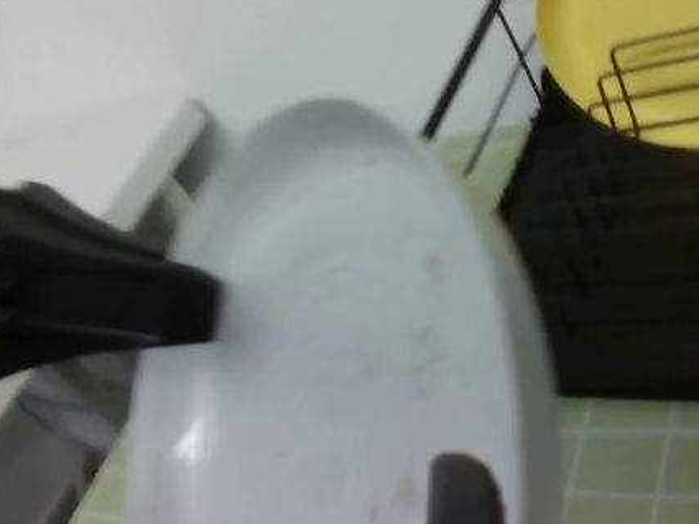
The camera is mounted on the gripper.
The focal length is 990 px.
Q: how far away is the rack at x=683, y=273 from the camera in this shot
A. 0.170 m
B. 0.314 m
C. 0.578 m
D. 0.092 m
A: C
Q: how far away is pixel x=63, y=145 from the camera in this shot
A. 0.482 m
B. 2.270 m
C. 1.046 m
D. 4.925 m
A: C
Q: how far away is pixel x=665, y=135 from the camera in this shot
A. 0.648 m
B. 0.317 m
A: A
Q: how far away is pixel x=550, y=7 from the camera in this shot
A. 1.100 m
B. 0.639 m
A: B
